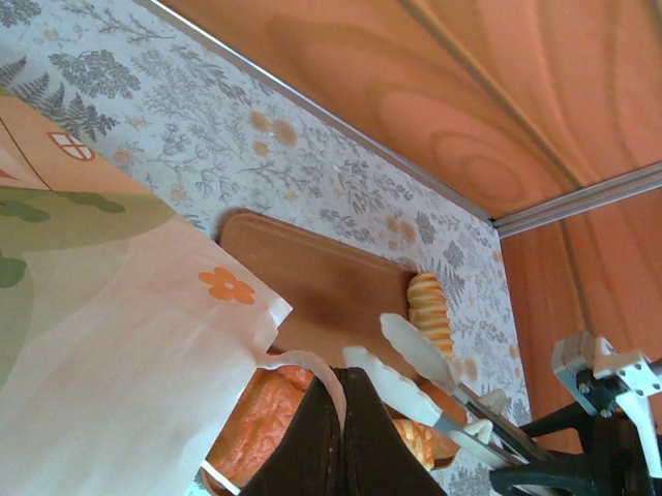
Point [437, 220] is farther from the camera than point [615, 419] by 18.5 inches.
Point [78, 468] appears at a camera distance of 6.2 inches.
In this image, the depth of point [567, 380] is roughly 10.0 inches.
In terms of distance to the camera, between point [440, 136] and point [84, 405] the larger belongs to point [440, 136].
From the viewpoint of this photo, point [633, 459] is 9.6 inches away.
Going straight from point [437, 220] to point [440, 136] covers 5.9 inches.
